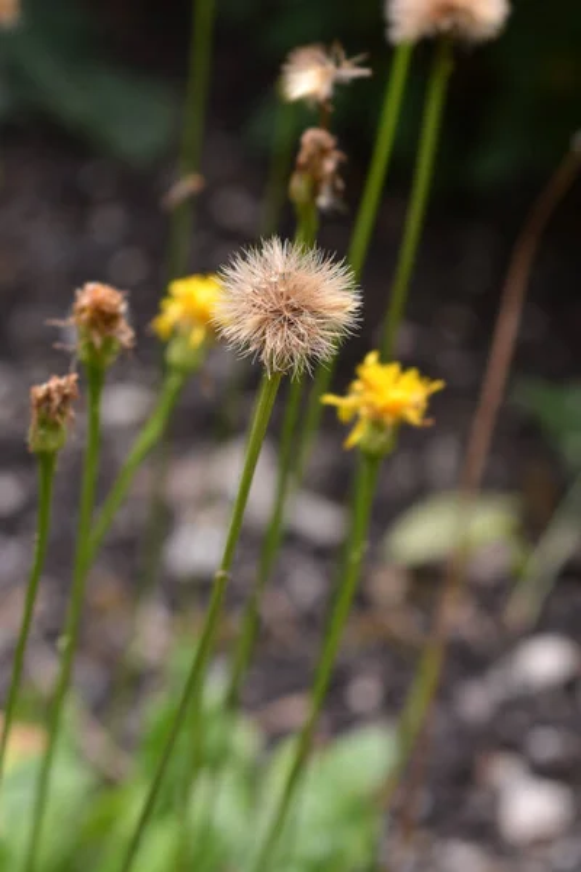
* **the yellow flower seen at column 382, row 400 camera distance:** 14.5 inches
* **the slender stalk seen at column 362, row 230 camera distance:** 15.4 inches
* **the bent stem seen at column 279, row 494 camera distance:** 15.8 inches
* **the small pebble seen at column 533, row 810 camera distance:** 24.1 inches
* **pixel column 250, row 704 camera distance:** 26.5 inches
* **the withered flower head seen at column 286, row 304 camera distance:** 12.0 inches
